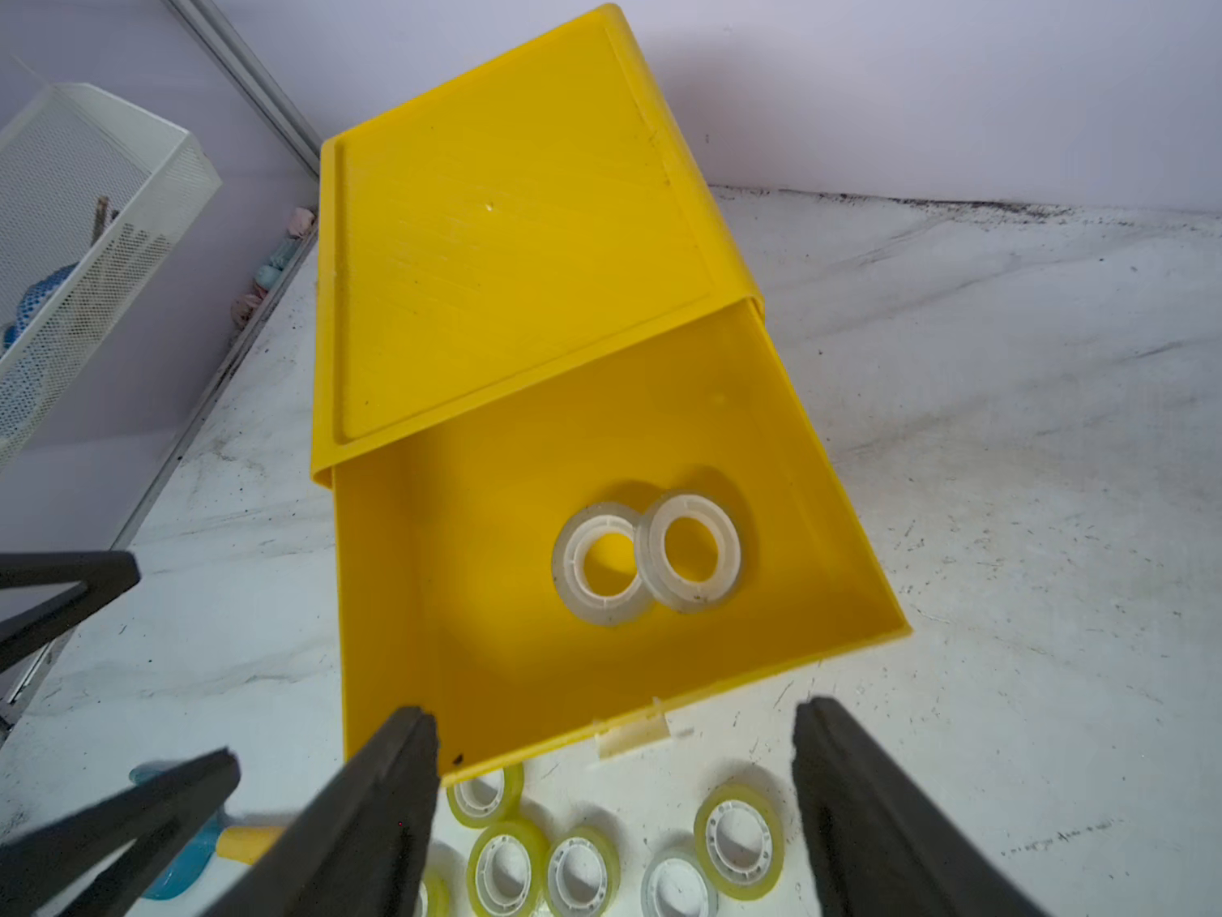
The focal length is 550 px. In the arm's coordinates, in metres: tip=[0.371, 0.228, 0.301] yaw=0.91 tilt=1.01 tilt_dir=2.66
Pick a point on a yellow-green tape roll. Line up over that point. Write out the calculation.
Yellow-green tape roll: at (741, 854)
Going straight down, the gripper lands at: (736, 747)
Offset right in the image ~ -0.003 m
Offset up in the image ~ -0.050 m
Image right, in the arm's axes = (cos(yaw), sin(yaw)) = (cos(0.91), sin(0.91)) = (0.614, 0.790)
Image up, in the arm's axes = (-sin(yaw), cos(yaw)) = (-0.790, 0.614)
Move = offset right * image right + offset up * image up = -0.003 * (0.614, 0.790) + (-0.050) * (-0.790, 0.614) = (0.038, -0.033) m
New position = tip + move = (0.371, 0.228) + (0.038, -0.033) = (0.409, 0.195) m
Distance to move = sqrt(0.038**2 + (-0.033)**2) = 0.050 m
Lined up to begin with (within 0.02 m)? 0.050 >= 0.02, so no
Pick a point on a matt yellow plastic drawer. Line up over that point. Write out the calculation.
Matt yellow plastic drawer: at (551, 367)
Going straight down, the gripper lands at: (736, 747)
Offset right in the image ~ -0.039 m
Offset up in the image ~ 0.114 m
Image right, in the arm's axes = (cos(yaw), sin(yaw)) = (cos(0.91), sin(0.91)) = (0.614, 0.790)
Image up, in the arm's axes = (-sin(yaw), cos(yaw)) = (-0.790, 0.614)
Move = offset right * image right + offset up * image up = -0.039 * (0.614, 0.790) + 0.114 * (-0.790, 0.614) = (-0.114, 0.039) m
New position = tip + move = (0.371, 0.228) + (-0.114, 0.039) = (0.257, 0.267) m
Distance to move = sqrt((-0.114)**2 + 0.039**2) = 0.120 m
Lined up to begin with (within 0.02 m)? 0.120 >= 0.02, so no
